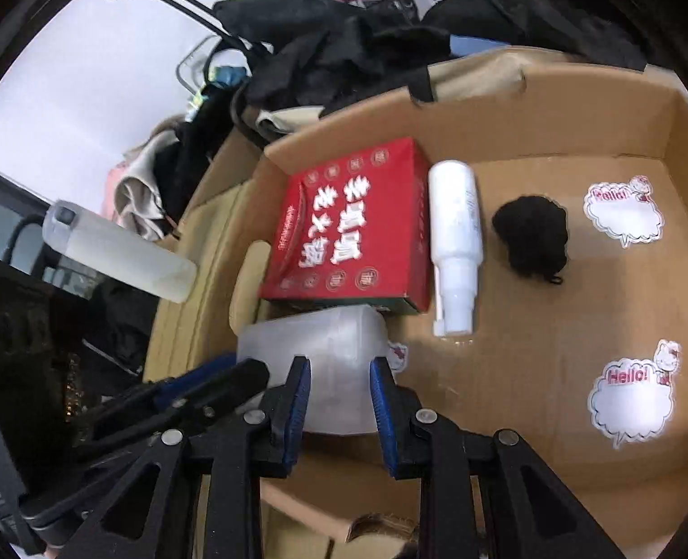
For this image, is the black fuzzy ball at (532, 237) less than 7cm away from the camera? Write 1 for yes and 0 for no. Answer: 0
How much farther from the camera is pixel (325, 155) than the white spray bottle at (454, 240)? (in centimetres) Answer: About 5.6cm.
does the tall white flask at (119, 254) sit further than 20cm away from the lens
Write 1 for yes and 0 for no. Answer: 1
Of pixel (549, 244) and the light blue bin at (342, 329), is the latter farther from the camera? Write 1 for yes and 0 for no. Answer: I can't tell, because I don't see any light blue bin.
